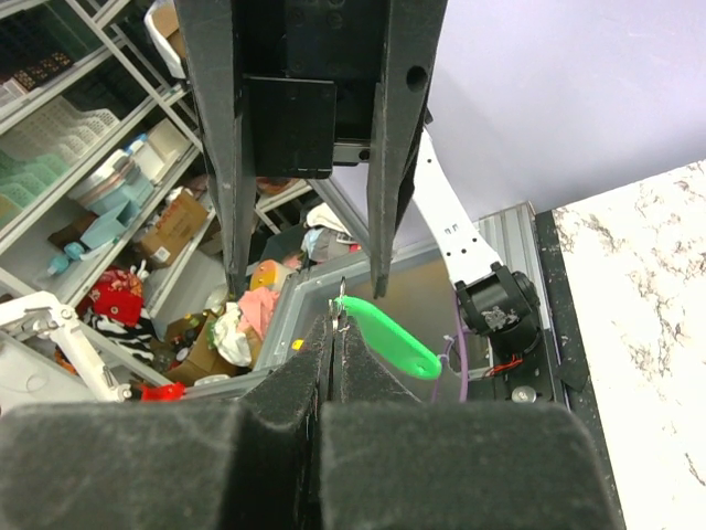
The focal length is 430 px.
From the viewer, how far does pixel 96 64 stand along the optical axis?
217.4 cm

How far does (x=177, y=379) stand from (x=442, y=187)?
1886 mm

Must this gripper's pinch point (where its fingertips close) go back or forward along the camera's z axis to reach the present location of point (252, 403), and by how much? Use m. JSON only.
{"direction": "back", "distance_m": 0.072}

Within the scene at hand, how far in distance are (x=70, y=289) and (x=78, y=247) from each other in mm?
314

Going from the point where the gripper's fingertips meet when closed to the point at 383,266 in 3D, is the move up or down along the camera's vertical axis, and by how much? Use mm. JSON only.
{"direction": "up", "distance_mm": 20}

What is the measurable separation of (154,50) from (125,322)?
59.48 inches

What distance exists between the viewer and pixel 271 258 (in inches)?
104.65

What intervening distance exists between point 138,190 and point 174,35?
74.1 cm

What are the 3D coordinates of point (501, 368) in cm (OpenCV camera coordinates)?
(19.5, 13.5, 57.8)

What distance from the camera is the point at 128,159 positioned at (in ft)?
6.876

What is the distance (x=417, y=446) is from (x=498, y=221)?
80.9 centimetres

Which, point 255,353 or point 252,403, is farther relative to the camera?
point 255,353

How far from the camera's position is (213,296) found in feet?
8.855

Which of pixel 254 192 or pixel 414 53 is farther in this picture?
pixel 254 192

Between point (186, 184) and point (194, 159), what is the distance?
0.169 meters

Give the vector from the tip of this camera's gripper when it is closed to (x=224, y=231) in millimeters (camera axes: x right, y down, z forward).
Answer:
(-41, -32, 5)

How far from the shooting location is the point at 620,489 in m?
0.426

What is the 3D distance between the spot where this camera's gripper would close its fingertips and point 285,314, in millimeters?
855

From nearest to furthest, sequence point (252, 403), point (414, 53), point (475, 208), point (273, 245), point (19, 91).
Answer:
point (252, 403), point (414, 53), point (475, 208), point (19, 91), point (273, 245)

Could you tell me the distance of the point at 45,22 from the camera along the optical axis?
6.699 ft

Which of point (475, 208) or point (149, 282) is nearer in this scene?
point (475, 208)

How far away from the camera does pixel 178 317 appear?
252.3 centimetres

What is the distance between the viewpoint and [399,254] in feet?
2.916

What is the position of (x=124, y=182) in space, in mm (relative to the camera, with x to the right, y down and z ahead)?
(-1103, -403, 2044)

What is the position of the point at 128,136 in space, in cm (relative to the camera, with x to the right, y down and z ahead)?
(-124.7, -71.8, 235.2)

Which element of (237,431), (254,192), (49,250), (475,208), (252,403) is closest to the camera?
(237,431)

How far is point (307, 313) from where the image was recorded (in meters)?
0.939
